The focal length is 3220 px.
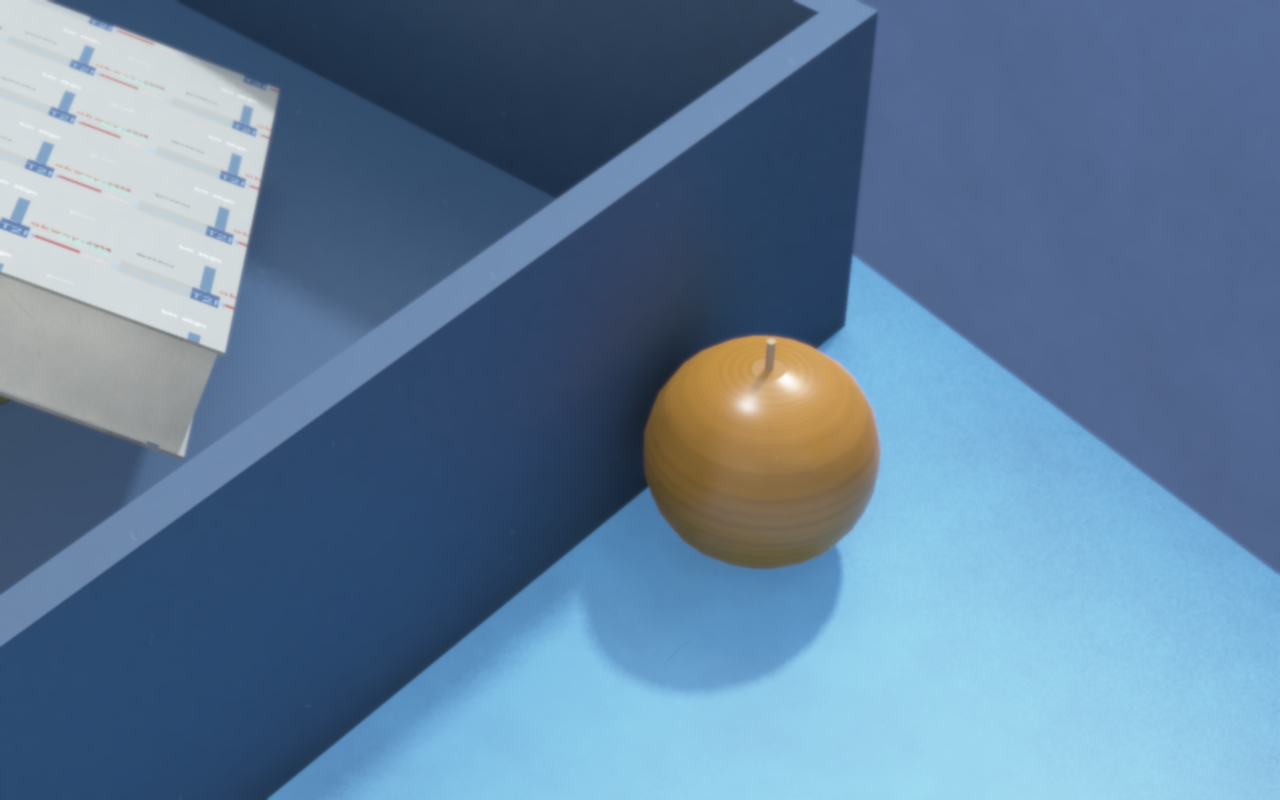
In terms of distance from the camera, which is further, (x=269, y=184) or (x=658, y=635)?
(x=269, y=184)

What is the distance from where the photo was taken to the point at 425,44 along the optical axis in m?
1.068

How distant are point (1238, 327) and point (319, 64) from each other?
52.9 cm

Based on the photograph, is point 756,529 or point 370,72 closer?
point 756,529

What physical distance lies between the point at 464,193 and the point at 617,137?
0.064m

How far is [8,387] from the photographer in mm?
829

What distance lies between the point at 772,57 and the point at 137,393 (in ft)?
0.709

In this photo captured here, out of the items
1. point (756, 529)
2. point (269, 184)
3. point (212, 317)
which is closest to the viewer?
point (212, 317)

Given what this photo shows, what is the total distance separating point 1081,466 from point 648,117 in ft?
0.574

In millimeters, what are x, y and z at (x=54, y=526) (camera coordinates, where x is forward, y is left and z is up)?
(936, 170, -37)

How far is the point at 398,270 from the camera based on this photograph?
3.389ft

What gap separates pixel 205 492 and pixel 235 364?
8.69 inches

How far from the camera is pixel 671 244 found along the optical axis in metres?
0.908

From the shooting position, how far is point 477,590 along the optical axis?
0.906m

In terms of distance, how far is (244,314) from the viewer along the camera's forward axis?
1013 millimetres

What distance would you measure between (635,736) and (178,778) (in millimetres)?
133

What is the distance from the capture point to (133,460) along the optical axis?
0.959m

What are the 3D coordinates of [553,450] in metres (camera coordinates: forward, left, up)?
(0.906, 0.024, -0.014)

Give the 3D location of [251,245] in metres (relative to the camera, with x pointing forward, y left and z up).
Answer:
(1.040, 0.125, 0.050)

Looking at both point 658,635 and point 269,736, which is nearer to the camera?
point 269,736

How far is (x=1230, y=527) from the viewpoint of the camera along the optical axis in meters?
1.526

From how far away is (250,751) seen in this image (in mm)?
845

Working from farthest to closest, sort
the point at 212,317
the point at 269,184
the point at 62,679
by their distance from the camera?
the point at 269,184 → the point at 212,317 → the point at 62,679
